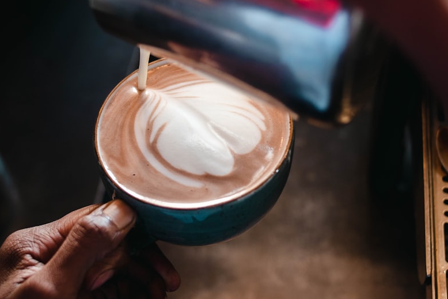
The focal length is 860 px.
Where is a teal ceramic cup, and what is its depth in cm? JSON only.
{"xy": [198, 215], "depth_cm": 43.3}
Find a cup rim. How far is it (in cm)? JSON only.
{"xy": [175, 203], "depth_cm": 43.7}
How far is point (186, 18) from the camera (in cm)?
36.4
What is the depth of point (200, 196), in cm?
44.7
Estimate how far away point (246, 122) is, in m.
0.483
